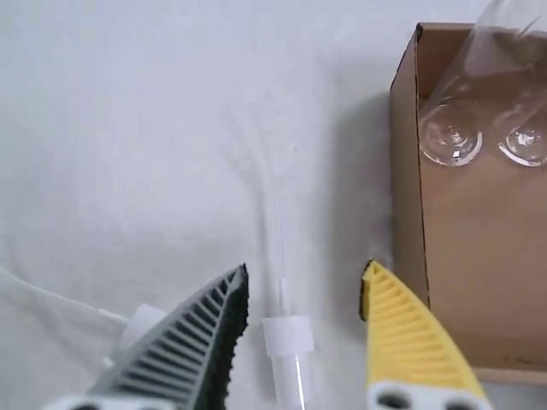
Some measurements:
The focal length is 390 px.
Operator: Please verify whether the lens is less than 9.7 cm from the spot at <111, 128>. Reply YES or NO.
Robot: NO.
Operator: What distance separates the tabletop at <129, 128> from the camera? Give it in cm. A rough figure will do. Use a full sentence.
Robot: The estimated depth of the tabletop at <129, 128> from the camera is 23 cm.
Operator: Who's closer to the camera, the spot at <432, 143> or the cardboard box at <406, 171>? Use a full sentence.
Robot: From the camera's viewpoint, the closer of the spot at <432, 143> and the cardboard box at <406, 171> is the cardboard box at <406, 171>.
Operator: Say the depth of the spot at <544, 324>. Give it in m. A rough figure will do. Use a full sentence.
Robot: Measured from the camera, the spot at <544, 324> is 0.19 m away.
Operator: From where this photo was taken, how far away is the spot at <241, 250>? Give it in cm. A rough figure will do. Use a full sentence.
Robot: In camera coordinates, the spot at <241, 250> has a depth of 20 cm.
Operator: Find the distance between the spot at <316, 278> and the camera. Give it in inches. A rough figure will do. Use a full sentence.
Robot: From the lens, the spot at <316, 278> is about 8 in away.
